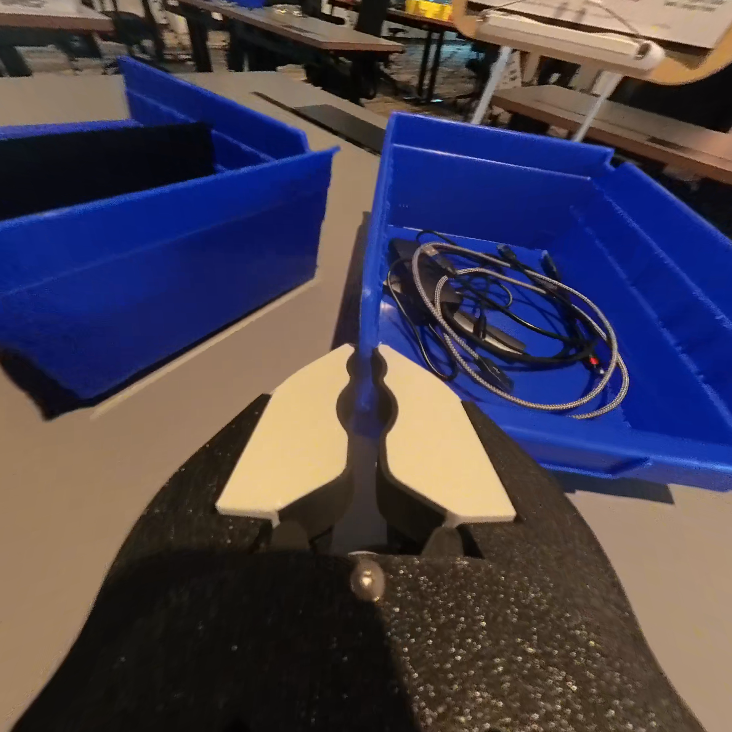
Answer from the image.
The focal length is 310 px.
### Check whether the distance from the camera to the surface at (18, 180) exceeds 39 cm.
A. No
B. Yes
A. No

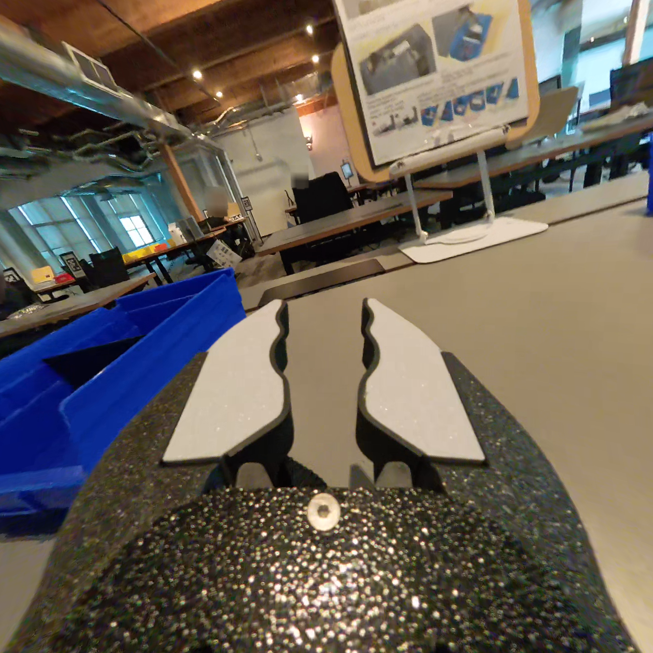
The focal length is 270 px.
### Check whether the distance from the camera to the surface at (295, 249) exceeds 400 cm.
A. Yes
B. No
B. No

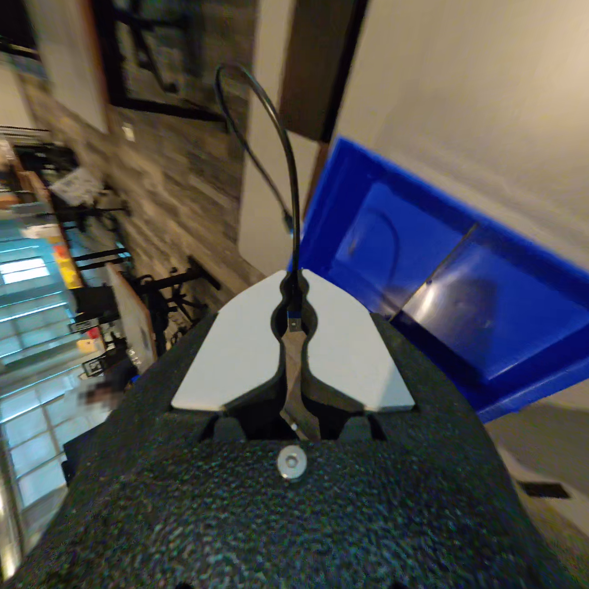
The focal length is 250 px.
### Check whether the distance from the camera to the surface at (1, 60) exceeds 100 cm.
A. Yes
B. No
A. Yes

